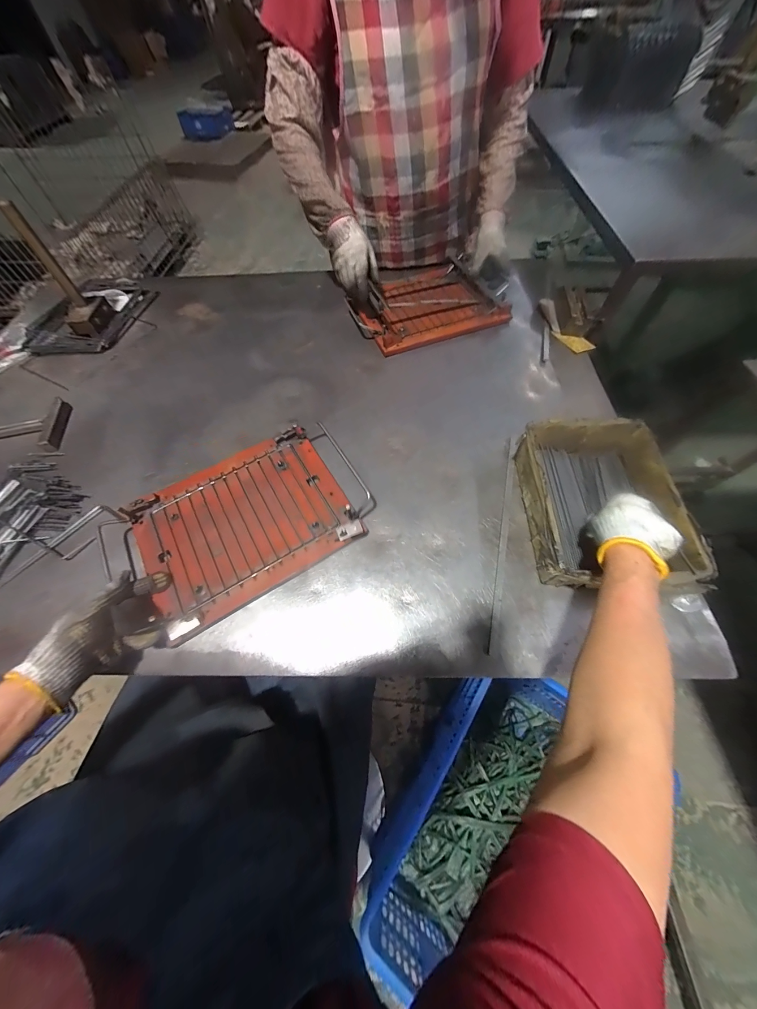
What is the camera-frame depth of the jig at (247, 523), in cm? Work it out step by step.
Edges: (122, 634), (367, 489)
Real size across the view ≈ 44.1 cm
Apparent size = √((367 − 122)² + (634 − 489)²) = 285 px
Focal length ≈ 320 px
Distance from the camera = focal length × real size ÷ apparent size = 320 × 44.1 ÷ 285 = 49.5 cm
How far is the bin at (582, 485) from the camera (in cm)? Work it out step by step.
Edges: (530, 543), (709, 544)
Real size across the view ≈ 25.4 cm
Apparent size = √((709 − 530)² + (544 − 543)²) = 179 px
Distance from the camera = focal length × real size ÷ apparent size = 320 × 25.4 ÷ 179 = 45.4 cm
